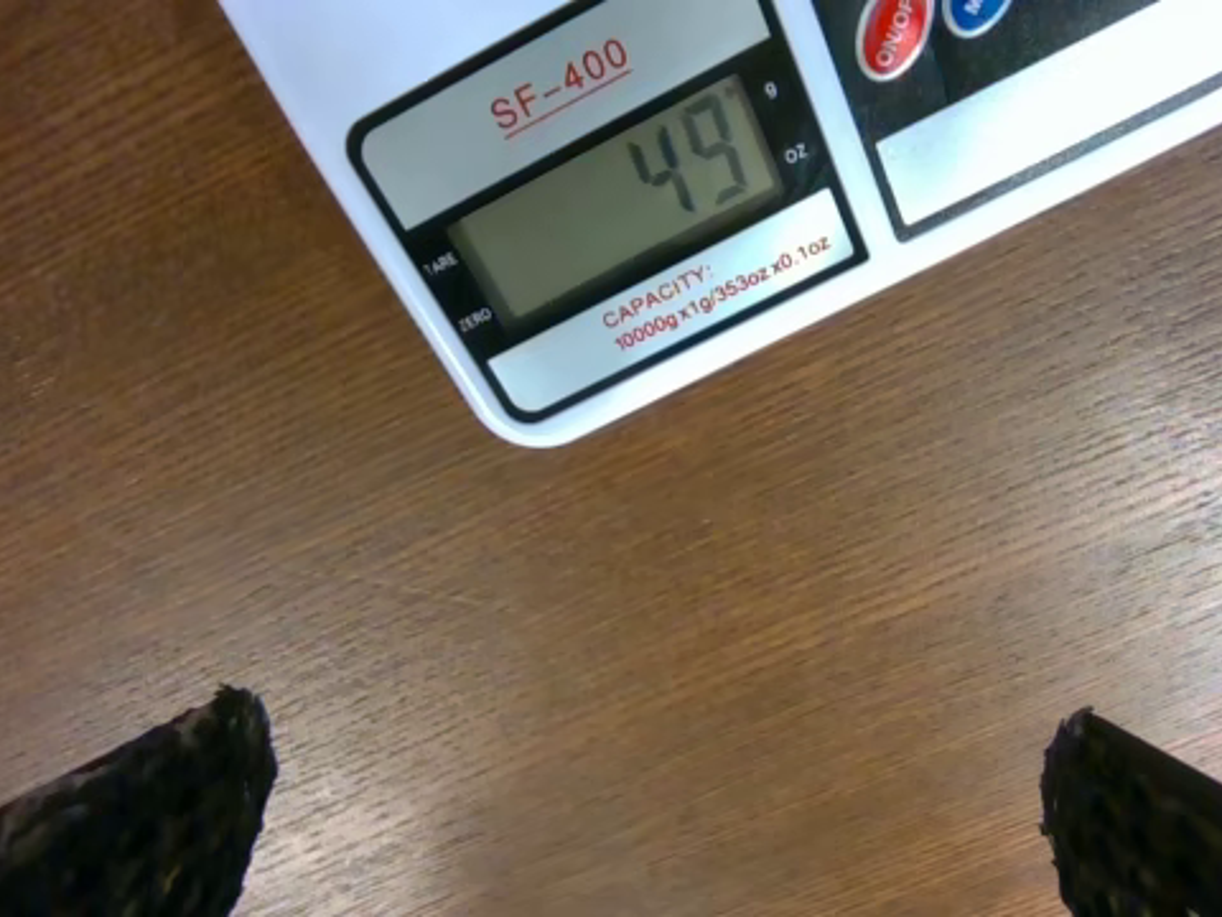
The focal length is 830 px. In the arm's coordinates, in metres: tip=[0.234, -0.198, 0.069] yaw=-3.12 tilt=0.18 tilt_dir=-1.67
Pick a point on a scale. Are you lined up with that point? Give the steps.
Scale: pixel (640, 177)
Spot straight below the gripper: (664, 517)
Offset right in the picture: about -0.005 m
Offset up in the picture: about 0.065 m
Picture right, in the arm's axes = (cos(yaw), sin(yaw)) = (cos(-3.12), sin(-3.12)) = (-1.000, -0.022)
Picture up, in the arm's axes = (-sin(yaw), cos(yaw)) = (0.022, -1.000)
Move = offset right * picture right + offset up * picture up = -0.005 * (-1.000, -0.022) + 0.065 * (0.022, -1.000) = (0.006, -0.065) m
Goal = tip + move = (0.234, -0.198) + (0.006, -0.065) = (0.240, -0.263) m
Distance to move = sqrt(0.006^2 + (-0.065)^2) = 0.065 m
Lined up (within 0.02 m)? 0.065 >= 0.02, so no
